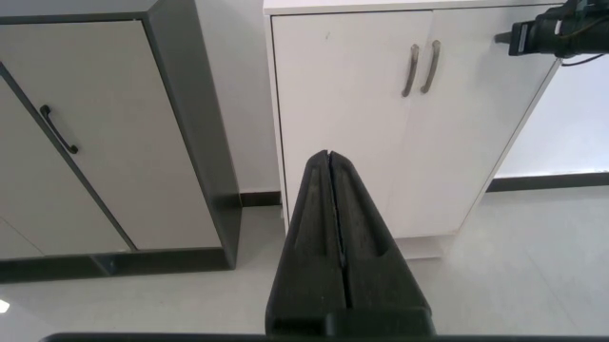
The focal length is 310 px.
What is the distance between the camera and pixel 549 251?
43.49 inches

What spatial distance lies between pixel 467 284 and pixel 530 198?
51.6 cm

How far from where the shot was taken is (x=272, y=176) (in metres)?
1.169

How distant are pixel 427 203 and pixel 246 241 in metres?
0.638

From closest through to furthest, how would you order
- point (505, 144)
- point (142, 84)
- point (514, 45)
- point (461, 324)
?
point (514, 45), point (142, 84), point (505, 144), point (461, 324)

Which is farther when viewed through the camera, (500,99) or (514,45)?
(500,99)

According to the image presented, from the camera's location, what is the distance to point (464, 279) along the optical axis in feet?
3.405

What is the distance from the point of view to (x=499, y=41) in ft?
1.720

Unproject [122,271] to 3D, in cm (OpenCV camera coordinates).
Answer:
(-60.3, 32.1, 105.4)

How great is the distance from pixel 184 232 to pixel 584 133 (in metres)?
1.436

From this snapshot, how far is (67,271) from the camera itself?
3.413ft

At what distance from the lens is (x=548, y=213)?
120.7 centimetres

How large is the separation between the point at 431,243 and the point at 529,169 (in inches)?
22.42

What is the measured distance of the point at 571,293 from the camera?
3.298 feet

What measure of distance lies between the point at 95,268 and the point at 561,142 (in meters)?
1.725

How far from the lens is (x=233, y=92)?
91.4cm

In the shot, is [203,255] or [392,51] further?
[203,255]

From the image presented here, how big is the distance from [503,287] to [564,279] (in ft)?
0.708

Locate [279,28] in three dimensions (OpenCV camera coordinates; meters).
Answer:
(-0.036, -0.234, 0.496)

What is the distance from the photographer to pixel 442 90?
59.6 cm

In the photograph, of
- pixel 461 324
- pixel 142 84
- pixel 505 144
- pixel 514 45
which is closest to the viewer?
pixel 514 45

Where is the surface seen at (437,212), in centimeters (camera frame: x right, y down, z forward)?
(37.9, 10.2, 87.7)

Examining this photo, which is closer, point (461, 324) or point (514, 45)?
point (514, 45)
